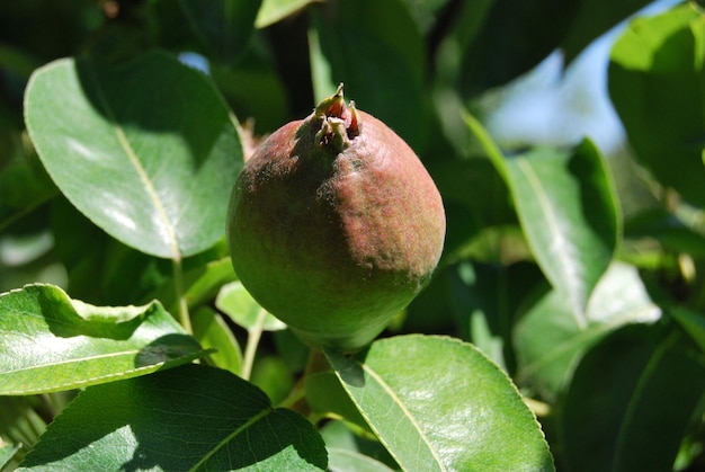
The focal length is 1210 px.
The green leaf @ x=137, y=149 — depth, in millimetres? about 259 mm
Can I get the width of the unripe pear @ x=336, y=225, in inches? about 1.7 in
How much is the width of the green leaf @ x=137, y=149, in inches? about 1.5 in
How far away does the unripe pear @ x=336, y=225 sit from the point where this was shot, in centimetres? about 19.7 cm
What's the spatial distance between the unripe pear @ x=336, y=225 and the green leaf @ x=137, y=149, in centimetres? about 7.7 cm
